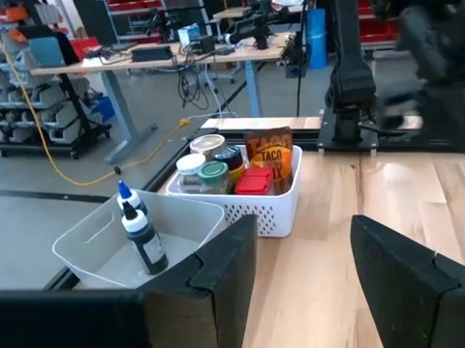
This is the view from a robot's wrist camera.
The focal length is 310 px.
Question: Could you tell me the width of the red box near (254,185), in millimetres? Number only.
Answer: 50

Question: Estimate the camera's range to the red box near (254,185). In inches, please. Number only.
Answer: 17.8

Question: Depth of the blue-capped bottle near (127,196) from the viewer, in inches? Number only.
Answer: 16.8

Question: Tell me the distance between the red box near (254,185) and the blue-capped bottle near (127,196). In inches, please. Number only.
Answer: 6.9

